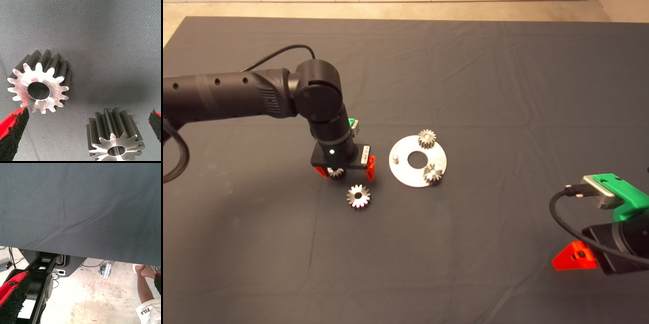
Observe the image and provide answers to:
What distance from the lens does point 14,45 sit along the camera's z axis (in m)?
0.093

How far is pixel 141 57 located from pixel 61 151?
0.450 ft

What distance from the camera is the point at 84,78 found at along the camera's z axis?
11.0 centimetres

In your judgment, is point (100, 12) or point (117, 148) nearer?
point (100, 12)

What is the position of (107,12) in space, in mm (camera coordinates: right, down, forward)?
(18, -44, 86)

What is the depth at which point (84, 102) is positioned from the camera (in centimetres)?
12.3

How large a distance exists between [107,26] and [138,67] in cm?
4.2

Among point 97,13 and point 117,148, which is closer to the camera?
point 97,13

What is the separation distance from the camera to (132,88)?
0.116 m

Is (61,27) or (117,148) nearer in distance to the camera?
(61,27)

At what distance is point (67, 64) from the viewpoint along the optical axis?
0.103 m

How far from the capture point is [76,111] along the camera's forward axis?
12.8cm

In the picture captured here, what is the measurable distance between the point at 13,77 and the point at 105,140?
8.1 centimetres

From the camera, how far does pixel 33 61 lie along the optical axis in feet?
0.285

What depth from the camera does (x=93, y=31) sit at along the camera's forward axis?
91 millimetres

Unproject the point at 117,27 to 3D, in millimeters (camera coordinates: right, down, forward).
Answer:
(25, -37, 91)

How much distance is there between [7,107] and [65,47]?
8.2cm

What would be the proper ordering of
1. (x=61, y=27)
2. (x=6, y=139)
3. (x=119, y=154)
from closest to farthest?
1. (x=6, y=139)
2. (x=61, y=27)
3. (x=119, y=154)

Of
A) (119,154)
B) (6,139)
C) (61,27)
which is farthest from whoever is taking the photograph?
(119,154)

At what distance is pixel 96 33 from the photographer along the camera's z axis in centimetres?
9.2

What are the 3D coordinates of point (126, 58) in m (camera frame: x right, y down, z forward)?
(0.036, -0.017, 0.102)

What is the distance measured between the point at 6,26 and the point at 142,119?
0.474ft

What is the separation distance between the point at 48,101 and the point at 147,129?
4.51 inches
